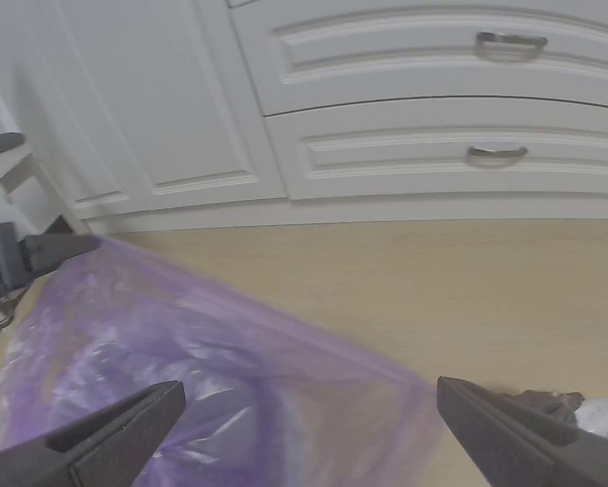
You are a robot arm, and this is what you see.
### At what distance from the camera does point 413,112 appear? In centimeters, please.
39.8 cm

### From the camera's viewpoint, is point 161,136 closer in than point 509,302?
no

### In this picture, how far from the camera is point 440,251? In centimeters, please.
49.4 cm

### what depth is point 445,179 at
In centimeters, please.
46.8 cm

